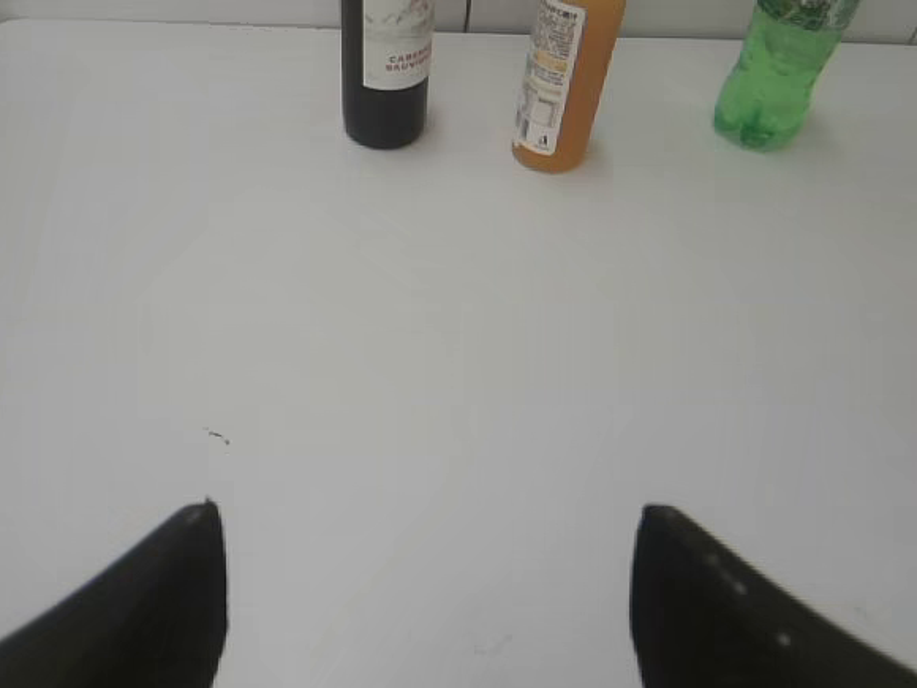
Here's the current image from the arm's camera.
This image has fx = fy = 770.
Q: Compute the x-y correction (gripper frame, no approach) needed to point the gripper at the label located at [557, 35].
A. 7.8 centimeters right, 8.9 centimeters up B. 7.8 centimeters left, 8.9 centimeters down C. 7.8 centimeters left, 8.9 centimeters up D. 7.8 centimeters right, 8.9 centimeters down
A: A
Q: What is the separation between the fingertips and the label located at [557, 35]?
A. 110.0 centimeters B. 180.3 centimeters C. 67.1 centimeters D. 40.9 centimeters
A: D
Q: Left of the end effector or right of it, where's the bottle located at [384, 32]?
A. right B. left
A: B
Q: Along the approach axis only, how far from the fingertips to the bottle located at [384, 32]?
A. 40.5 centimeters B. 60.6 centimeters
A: A
